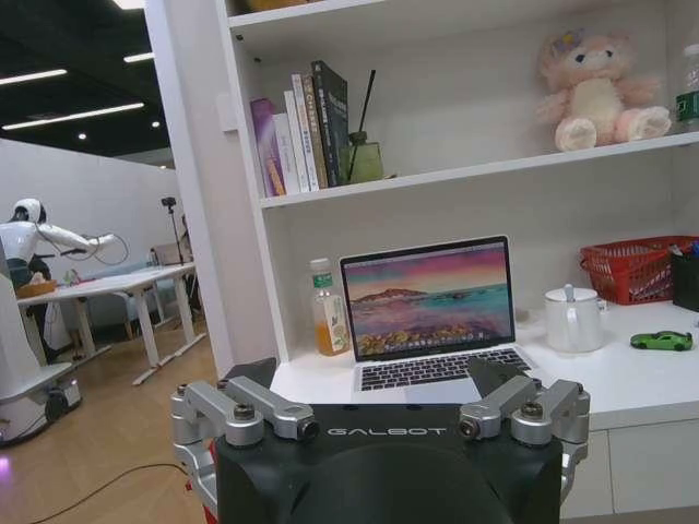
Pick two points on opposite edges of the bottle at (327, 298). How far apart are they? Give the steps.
Real size: about 20.2 cm
Edges: (323, 259), (334, 355)
Size in the image = sqrt((334 - 323)^2 + (355 - 259)^2) = 97 px
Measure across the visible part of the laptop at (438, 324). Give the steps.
Real size: about 29.7 cm
Edges: (352, 336), (513, 314)
Size in the image = sqrt((513 - 352)^2 + (336 - 314)^2) = 162 px
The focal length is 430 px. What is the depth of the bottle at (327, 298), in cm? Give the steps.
Depth = focal length * real size / size in the image = 430 * 20.2 / 97 = 89.5 cm
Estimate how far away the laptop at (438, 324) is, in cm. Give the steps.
Depth = focal length * real size / size in the image = 430 * 29.7 / 162 = 78.8 cm
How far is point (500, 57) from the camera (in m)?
1.022
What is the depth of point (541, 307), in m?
1.014
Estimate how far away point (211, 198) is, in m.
1.113
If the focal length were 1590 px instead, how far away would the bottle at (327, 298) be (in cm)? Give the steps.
Depth = focal length * real size / size in the image = 1590 * 20.2 / 97 = 331.1 cm
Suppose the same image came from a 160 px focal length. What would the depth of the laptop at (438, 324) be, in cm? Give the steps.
Depth = focal length * real size / size in the image = 160 * 29.7 / 162 = 29.3 cm
